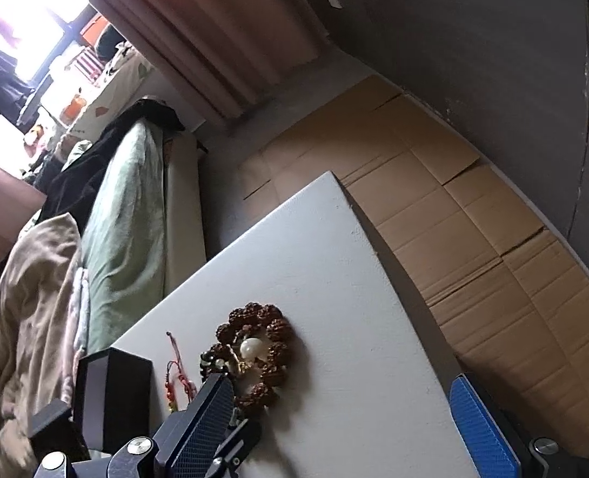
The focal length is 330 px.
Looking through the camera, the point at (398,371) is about 7.5in away.
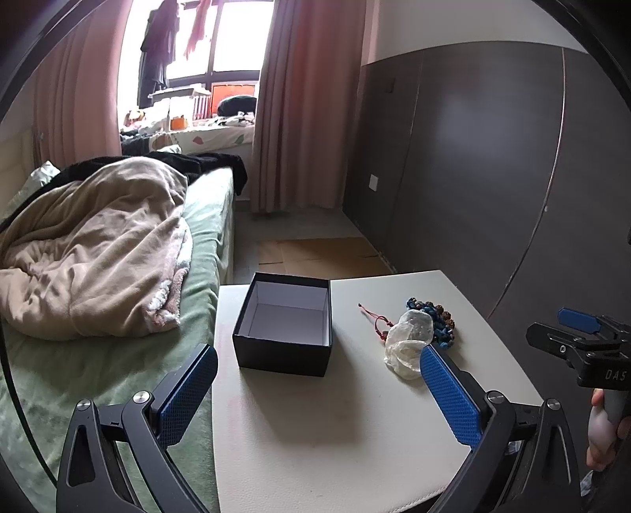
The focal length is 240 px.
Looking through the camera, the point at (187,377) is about 3.0in away.
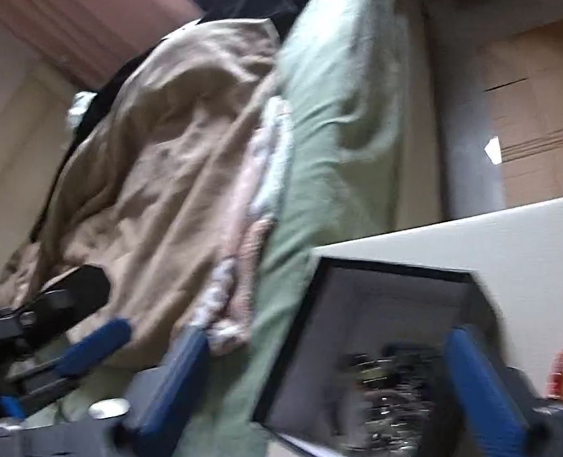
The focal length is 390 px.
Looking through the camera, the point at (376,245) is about 11.4in away.
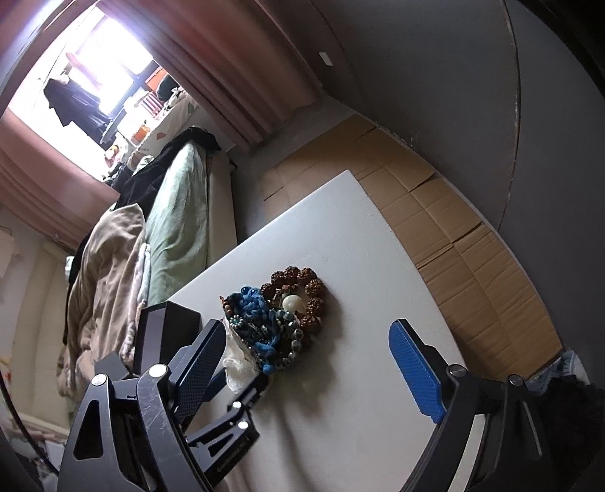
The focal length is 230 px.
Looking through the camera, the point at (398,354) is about 3.9in away.
